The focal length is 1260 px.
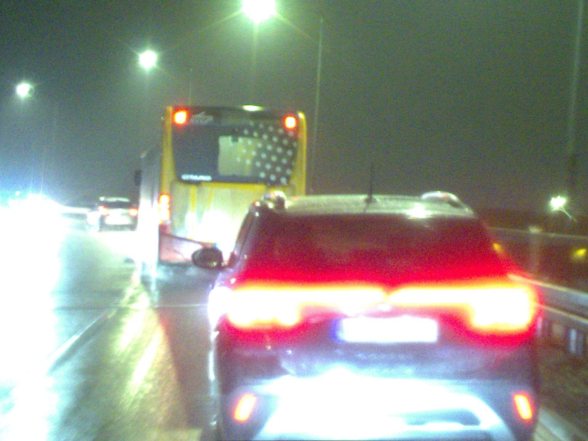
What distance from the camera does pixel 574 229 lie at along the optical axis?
73.3 ft

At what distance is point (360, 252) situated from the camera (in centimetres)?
581

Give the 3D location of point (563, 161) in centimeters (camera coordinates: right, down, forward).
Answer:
(122, -27, 568)

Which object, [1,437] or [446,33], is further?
[1,437]

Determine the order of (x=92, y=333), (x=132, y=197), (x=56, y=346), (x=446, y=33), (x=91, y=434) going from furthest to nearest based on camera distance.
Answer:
(x=132, y=197)
(x=92, y=333)
(x=56, y=346)
(x=91, y=434)
(x=446, y=33)

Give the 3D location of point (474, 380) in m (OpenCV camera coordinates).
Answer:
(0.83, 0.73, 5.75)

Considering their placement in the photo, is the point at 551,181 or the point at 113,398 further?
the point at 113,398

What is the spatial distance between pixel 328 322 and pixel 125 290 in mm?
14805

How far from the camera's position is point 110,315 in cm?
1600

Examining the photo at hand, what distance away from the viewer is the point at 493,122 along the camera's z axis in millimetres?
5764

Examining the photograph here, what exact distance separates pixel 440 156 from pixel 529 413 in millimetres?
1270

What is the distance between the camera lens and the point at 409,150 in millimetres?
5763

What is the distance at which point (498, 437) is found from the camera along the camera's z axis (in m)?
5.77

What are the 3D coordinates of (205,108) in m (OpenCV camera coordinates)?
(-1.46, -1.83, 20.89)

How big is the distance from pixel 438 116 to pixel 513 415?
54.7 inches

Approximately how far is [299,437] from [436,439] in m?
0.62

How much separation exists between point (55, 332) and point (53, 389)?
4.38 m

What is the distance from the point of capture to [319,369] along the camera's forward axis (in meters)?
5.74

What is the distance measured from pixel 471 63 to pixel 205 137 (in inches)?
604

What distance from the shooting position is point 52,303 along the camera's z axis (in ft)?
58.4

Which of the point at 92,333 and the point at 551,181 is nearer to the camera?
the point at 551,181

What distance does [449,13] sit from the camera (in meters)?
5.78

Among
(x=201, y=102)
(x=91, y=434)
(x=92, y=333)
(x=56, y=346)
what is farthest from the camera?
(x=201, y=102)
